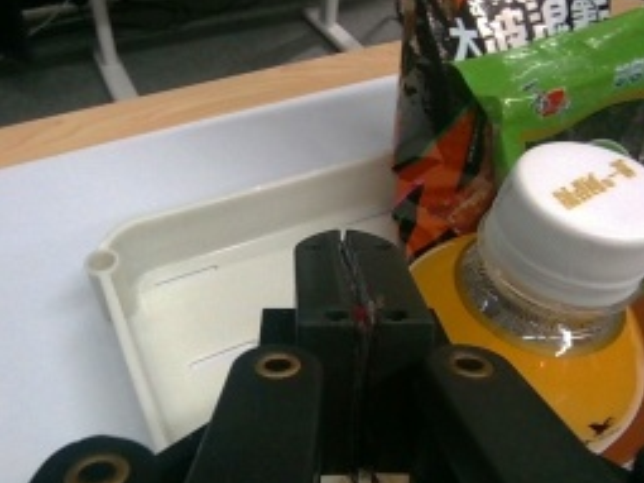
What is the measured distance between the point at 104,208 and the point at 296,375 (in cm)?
29.5

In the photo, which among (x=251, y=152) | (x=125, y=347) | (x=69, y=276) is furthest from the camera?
(x=251, y=152)

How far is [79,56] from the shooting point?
5.629ft

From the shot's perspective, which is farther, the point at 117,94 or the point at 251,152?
the point at 117,94

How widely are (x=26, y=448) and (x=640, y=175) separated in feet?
0.791

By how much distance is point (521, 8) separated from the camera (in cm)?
26.1

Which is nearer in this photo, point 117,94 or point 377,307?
point 377,307

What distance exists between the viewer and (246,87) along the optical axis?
1.580 ft

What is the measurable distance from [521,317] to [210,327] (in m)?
0.191

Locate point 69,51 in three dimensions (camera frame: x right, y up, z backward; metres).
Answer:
(-0.810, 0.607, -1.728)

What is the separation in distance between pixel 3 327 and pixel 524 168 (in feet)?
0.854

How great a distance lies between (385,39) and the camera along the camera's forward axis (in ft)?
6.313

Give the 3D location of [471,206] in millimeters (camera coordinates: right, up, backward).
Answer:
(71, 17, -270)

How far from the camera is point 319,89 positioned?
48.8 centimetres

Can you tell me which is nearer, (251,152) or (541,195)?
(541,195)

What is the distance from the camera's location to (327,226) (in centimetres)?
33.0

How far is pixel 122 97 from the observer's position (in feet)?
4.989

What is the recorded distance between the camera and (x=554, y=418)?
0.208 feet

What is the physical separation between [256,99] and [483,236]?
385 millimetres

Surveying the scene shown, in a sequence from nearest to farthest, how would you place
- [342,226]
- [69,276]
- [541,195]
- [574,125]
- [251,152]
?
[541,195]
[574,125]
[69,276]
[342,226]
[251,152]

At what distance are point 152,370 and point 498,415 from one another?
21.8 cm

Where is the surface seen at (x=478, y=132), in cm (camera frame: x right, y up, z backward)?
(7.0, 4.9, -25.5)

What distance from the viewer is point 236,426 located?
2.38 inches
